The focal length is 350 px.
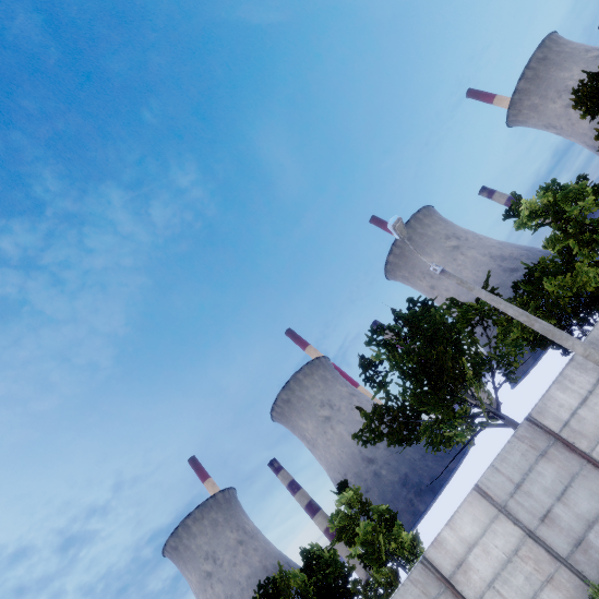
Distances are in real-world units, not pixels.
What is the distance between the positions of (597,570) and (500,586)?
2682mm

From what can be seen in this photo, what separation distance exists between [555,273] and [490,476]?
10482 millimetres

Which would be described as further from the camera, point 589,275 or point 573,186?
point 589,275

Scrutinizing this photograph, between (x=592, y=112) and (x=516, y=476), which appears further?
(x=592, y=112)

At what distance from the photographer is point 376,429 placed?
16.8 meters

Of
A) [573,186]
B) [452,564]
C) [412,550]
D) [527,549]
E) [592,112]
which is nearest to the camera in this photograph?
[527,549]

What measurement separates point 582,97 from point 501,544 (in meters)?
21.8

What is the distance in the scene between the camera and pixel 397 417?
17.7 metres

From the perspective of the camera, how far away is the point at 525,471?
427 inches

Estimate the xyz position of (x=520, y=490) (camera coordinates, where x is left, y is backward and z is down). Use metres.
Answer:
(-7.08, -10.74, 6.06)

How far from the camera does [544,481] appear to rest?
10557mm

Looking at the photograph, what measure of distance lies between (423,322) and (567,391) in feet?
20.1

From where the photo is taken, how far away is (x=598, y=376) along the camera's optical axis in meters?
10.7

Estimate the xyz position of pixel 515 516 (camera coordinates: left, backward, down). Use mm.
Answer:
(-6823, -10613, 6806)

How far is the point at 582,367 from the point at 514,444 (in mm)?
3328

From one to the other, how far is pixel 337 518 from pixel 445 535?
6659mm

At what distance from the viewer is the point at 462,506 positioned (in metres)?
11.3

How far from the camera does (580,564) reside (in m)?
9.69

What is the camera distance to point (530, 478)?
1073cm

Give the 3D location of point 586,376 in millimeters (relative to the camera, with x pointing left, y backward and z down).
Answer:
(-9268, -10830, 2494)

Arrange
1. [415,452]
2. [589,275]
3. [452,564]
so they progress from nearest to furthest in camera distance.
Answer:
[452,564]
[589,275]
[415,452]

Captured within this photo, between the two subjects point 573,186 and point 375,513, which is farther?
point 375,513

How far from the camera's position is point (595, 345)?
1100 cm
